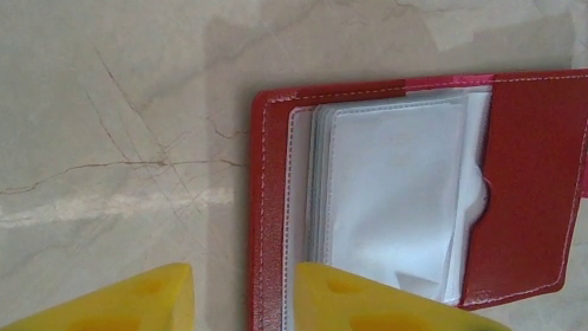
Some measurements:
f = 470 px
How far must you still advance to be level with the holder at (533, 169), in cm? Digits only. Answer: 9.3
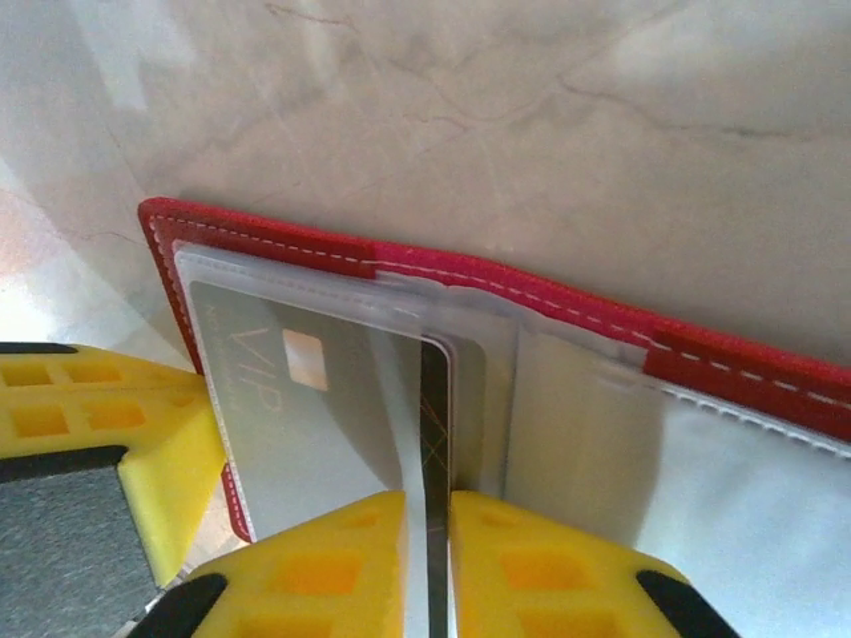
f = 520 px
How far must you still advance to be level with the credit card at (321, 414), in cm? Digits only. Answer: 1.3
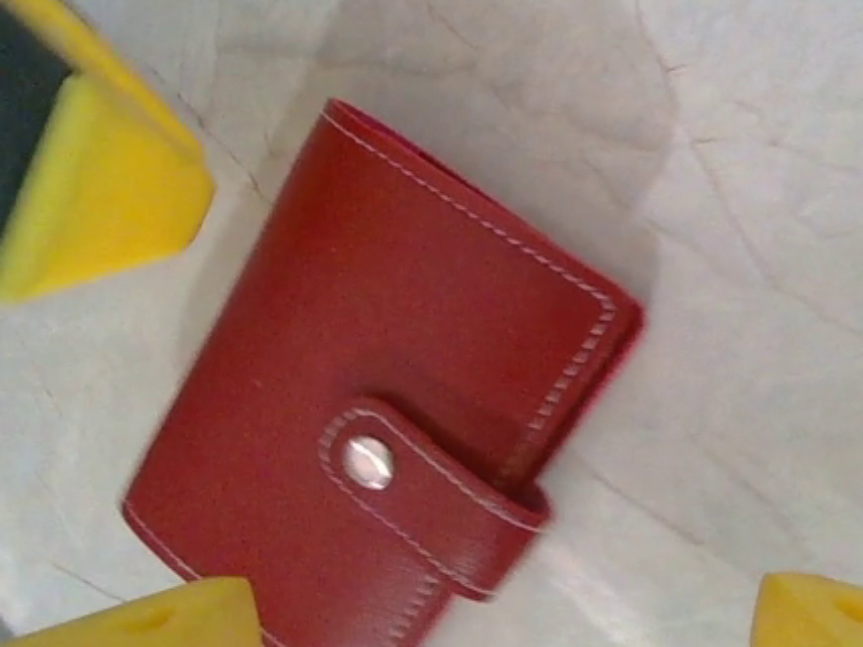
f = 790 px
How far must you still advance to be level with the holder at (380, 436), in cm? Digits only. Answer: 5.5
